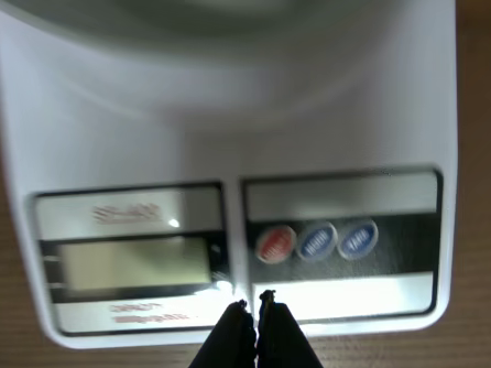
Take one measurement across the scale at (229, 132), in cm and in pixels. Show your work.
Real size: about 15.3 cm
Edge pixels: (6, 174), (456, 174)
Size in pixels = 456 - 6 = 450 px
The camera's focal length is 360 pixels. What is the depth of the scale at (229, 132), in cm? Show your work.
Depth = focal length * real size / size in pixels = 360 * 15.3 / 450 = 12.2 cm
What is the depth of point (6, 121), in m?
0.118
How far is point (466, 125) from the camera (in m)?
0.139
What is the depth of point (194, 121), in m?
0.115
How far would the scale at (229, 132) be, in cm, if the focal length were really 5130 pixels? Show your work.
Depth = focal length * real size / size in pixels = 5130 * 15.3 / 450 = 174.4 cm
